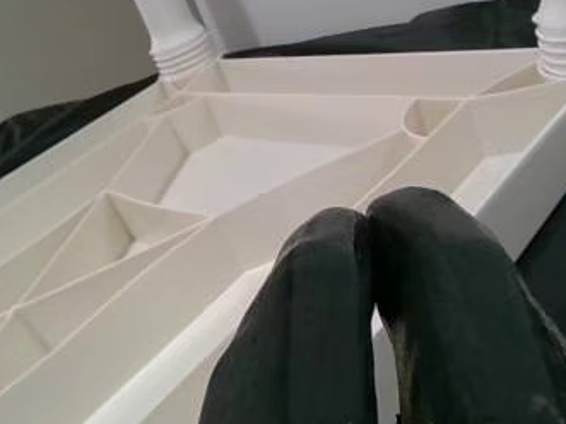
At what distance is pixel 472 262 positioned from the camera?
0.072m

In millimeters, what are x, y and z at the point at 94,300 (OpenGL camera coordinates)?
(-77, -36, -291)

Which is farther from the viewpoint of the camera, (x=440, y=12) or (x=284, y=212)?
(x=440, y=12)

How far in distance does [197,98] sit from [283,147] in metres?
0.087

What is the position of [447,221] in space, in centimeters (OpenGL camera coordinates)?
(2.0, -0.1, -8.1)

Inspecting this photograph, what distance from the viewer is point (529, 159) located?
22.4cm

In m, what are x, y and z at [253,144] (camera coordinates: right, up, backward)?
(-0.017, 0.041, -0.408)

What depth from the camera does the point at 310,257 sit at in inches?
3.06

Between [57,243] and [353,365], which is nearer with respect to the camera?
[353,365]

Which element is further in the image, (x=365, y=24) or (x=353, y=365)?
(x=365, y=24)

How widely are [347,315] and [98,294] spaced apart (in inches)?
9.44

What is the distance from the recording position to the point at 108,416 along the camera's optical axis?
23.8 cm

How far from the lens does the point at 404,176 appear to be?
0.258m

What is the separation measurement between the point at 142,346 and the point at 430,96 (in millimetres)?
166

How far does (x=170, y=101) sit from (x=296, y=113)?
0.129 meters

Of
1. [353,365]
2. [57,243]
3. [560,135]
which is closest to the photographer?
[353,365]

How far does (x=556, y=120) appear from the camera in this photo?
23.0 centimetres

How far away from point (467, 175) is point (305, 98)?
121mm

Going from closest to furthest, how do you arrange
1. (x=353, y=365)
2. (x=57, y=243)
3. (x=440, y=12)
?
(x=353, y=365) → (x=57, y=243) → (x=440, y=12)

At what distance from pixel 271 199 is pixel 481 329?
22.3cm

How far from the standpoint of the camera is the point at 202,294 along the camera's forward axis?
26.3 cm

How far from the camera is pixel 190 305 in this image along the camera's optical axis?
0.260m

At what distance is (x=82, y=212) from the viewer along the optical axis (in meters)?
0.337
